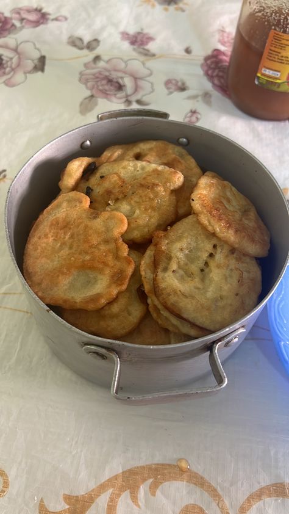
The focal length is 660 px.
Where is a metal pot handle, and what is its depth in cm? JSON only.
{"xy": [174, 392], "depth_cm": 47.3}
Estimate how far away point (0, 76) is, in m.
0.799
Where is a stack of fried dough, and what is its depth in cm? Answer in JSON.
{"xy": [146, 246], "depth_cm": 56.5}
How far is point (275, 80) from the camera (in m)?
0.687
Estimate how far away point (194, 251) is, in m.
0.550
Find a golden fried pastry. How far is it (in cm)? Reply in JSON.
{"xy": [77, 254], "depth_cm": 53.1}
